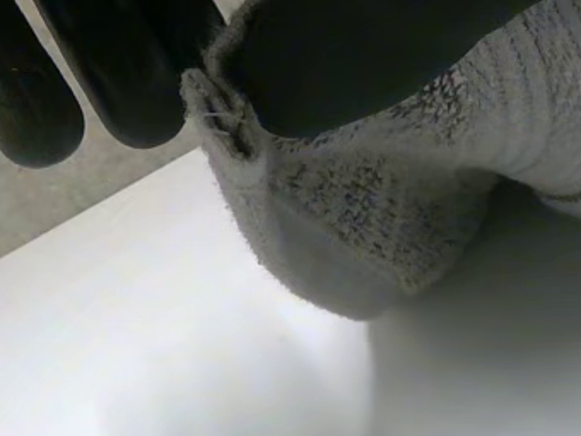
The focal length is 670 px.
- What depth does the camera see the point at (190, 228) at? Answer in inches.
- That's 19.5in.
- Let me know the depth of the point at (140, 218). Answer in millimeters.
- It's 566mm away.
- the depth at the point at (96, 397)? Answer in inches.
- About 14.0in from the camera.
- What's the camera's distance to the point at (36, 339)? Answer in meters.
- The depth is 0.447m.
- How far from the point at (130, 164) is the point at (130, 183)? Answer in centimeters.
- Around 1.9cm.
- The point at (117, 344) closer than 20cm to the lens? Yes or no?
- no
